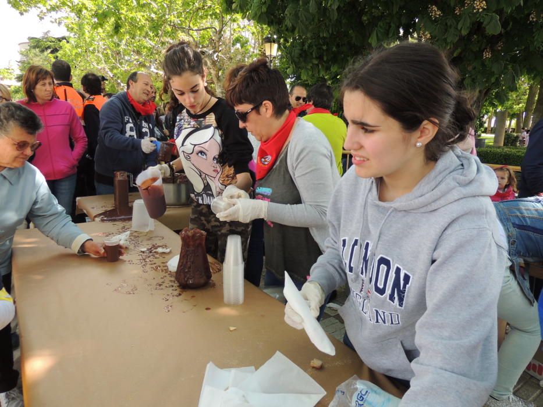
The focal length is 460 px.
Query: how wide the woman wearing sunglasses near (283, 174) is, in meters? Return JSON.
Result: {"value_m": 0.40}
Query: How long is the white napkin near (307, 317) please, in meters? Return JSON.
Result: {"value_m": 0.21}
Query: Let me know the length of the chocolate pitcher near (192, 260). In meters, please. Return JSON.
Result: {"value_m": 0.19}
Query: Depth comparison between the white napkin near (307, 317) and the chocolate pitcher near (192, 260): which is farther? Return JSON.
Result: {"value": "chocolate pitcher"}
